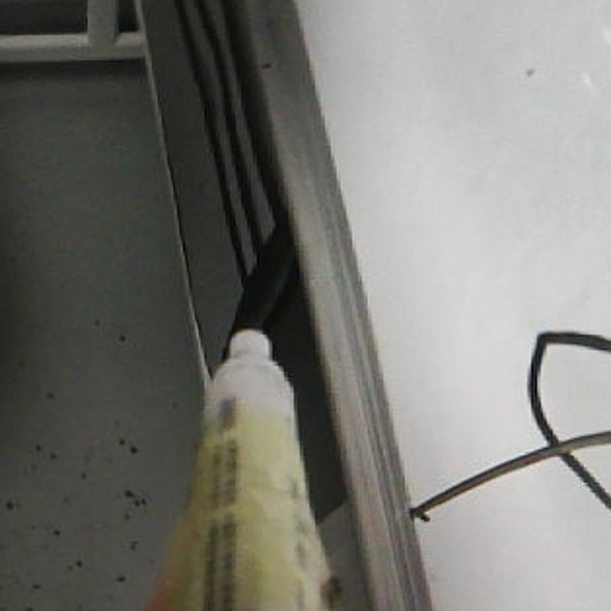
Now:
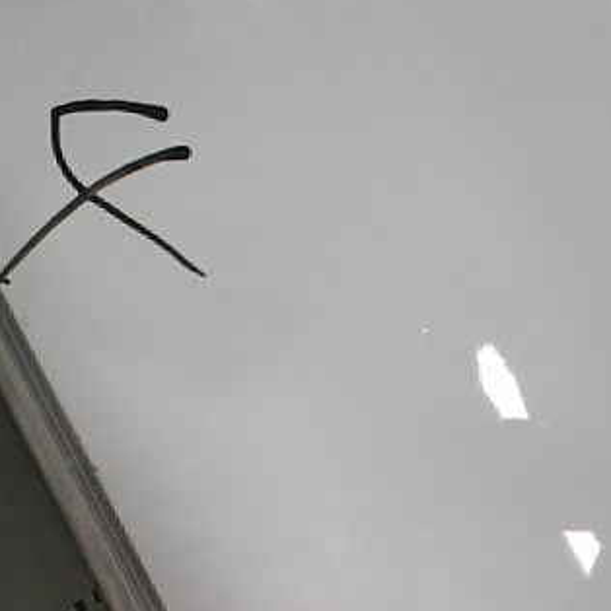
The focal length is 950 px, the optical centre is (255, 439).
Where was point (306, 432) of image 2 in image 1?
out of view
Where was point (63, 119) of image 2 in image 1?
[551, 350]
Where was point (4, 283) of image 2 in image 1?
[422, 519]
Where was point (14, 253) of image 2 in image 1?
[443, 489]
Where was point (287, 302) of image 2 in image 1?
out of view
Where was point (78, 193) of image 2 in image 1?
[547, 444]
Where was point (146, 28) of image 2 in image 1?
out of view
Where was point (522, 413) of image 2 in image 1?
out of view
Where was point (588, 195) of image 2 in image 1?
out of view
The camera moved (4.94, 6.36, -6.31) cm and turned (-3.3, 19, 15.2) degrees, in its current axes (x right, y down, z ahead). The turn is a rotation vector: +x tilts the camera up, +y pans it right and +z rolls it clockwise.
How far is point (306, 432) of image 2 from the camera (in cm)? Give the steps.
In image 1: out of view, so can't triangulate
Estimated depth ~ 31.7 cm
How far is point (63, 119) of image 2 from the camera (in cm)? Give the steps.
In image 1: (551, 350)
Lens distortion: small
Without the rotation = (551, 350) rotated by (3.3, -19, -15.2) degrees = (192, 268)
Shift in y = 268 - 119 = 149 px
Pixels from centre = 268 - 439 = -171 px
Depth = (focal length * move down - pixels from centre * move ahead) / shift = (950 * 6.36 - (-171) * (-6.31)) / 149 = (6042 - 1079.01) / 149 = 4962.99 / 149 = 33.3 cm
